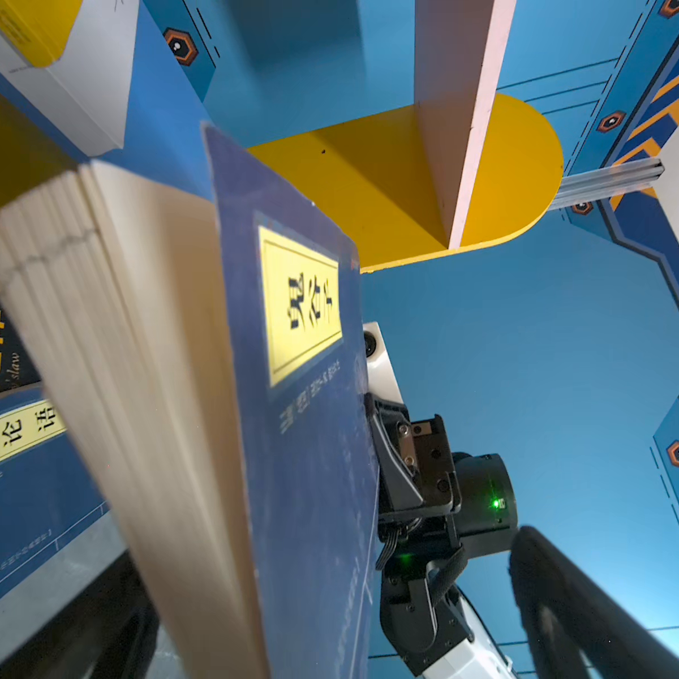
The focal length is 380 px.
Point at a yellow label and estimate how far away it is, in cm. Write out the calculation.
Pixel: (13, 432)
Edge pixels: (3, 414), (21, 452)
Size in the image = sqrt((21 - 3)**2 + (452 - 414)**2) = 42 px
True size ~ 3.0 cm
Depth = focal length * true size / size in the image = 380 * 3.0 / 42 = 27.1 cm
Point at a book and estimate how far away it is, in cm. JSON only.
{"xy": [13, 493], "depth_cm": 27.8}
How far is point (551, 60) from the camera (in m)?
0.584
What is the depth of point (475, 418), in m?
0.741
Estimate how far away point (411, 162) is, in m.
0.459
